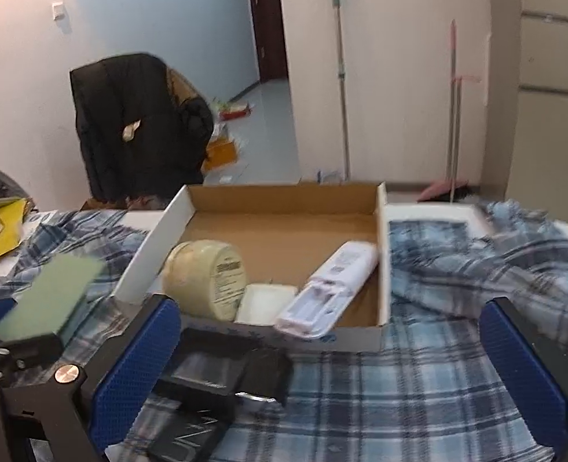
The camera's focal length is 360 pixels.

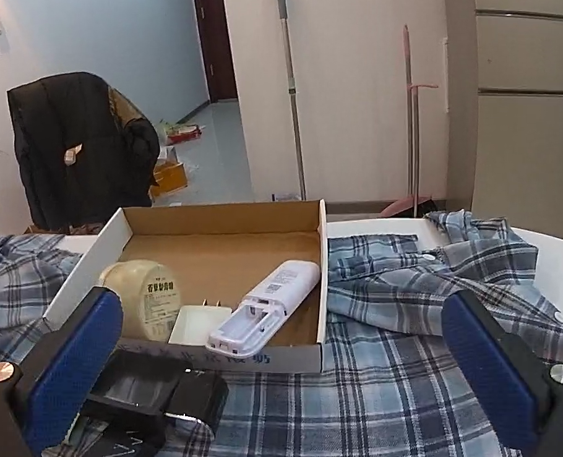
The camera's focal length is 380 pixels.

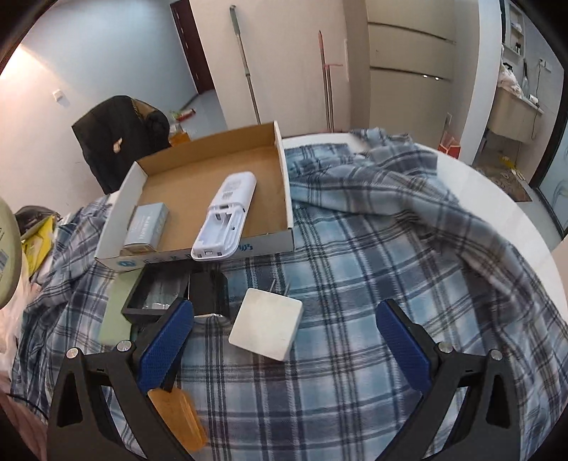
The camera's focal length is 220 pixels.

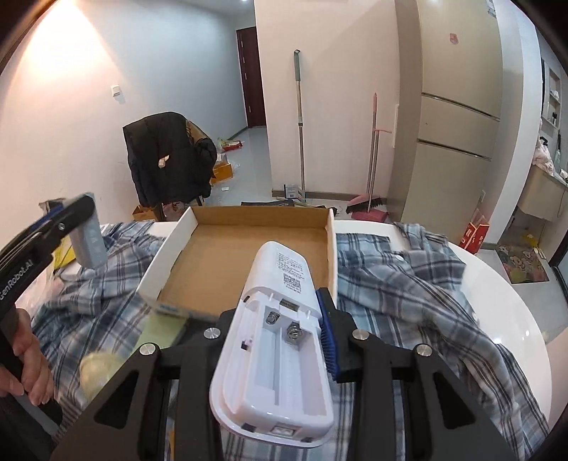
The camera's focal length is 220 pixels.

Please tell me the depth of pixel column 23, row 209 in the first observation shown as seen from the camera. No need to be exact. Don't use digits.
four hundred ninety-seven millimetres
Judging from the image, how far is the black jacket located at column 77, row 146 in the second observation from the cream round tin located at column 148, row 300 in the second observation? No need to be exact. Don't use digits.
one thousand three hundred seventeen millimetres
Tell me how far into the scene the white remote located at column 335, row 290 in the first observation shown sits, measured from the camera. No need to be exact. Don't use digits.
two hundred seventy-two millimetres
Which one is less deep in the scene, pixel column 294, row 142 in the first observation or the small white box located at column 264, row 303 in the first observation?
the small white box located at column 264, row 303 in the first observation
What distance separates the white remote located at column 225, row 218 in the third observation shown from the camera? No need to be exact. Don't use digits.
one hundred eighty-five millimetres
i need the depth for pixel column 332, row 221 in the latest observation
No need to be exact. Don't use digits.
two hundred ninety-two millimetres
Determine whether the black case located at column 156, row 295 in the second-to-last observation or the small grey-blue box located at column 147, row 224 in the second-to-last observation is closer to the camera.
the black case
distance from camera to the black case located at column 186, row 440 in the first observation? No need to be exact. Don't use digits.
one hundred ninety-five millimetres
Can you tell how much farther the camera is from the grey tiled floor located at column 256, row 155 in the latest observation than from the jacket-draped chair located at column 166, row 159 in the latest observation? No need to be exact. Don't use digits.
one thousand four hundred sixty-nine millimetres
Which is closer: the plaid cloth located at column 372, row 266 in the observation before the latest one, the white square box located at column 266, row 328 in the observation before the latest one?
the white square box
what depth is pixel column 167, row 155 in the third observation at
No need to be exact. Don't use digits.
two hundred ninety-one millimetres
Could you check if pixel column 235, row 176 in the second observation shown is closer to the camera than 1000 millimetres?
no
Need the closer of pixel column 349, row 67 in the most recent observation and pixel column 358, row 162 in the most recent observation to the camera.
pixel column 349, row 67 in the most recent observation
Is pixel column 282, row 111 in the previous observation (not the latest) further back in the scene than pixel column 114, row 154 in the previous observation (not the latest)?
yes
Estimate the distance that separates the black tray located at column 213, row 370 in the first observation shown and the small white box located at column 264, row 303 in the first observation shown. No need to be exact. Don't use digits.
seventy-two millimetres
